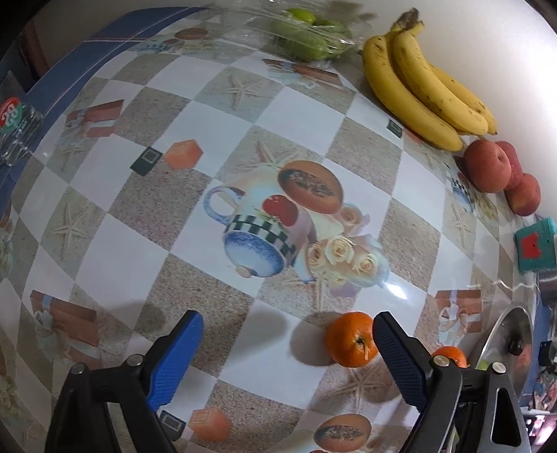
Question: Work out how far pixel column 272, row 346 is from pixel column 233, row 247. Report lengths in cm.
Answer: ~7.1 cm.

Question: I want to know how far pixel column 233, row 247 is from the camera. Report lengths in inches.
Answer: ~6.0 in.

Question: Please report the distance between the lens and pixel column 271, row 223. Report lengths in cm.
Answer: ~15.9 cm.

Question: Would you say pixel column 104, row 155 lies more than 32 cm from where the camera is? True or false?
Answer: False.

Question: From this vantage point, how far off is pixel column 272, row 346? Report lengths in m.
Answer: ~0.135 m.

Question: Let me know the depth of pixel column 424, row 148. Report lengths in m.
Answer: ~0.214 m.

